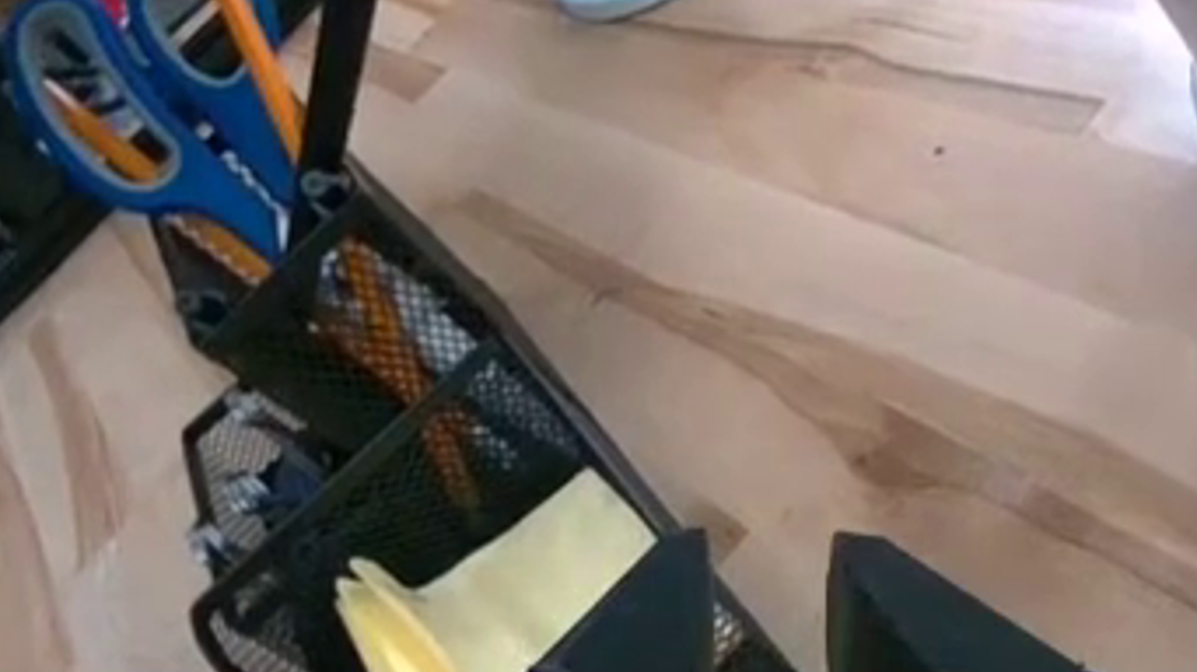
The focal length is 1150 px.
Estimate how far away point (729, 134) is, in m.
0.373
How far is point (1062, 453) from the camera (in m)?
0.242
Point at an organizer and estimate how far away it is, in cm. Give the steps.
Pixel: (400, 432)
Opposite edges: (192, 611), (510, 321)
Size in pixels = sqrt((510 - 192)^2 + (611 - 321)^2) = 430 px
True size: about 10.4 cm
Distance = focal length * true size / size in pixels = 1150 * 10.4 / 430 = 27.8 cm
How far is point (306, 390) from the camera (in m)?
0.282
